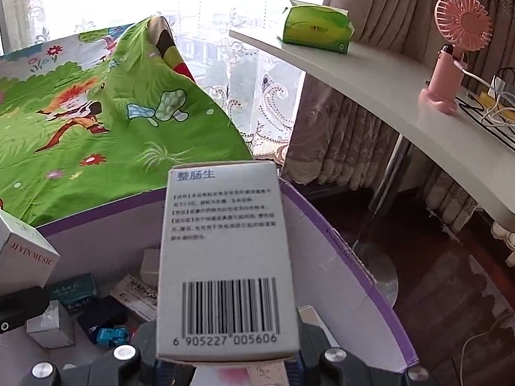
Q: Would a 0.79 inches slot accommodate the box at <226, 293> widthwise? Write 1 for yes and 0 for no.
A: 0
Q: How far off is the box at <226, 293> from whoever took this picture? Use inches.
A: 3.0 inches.
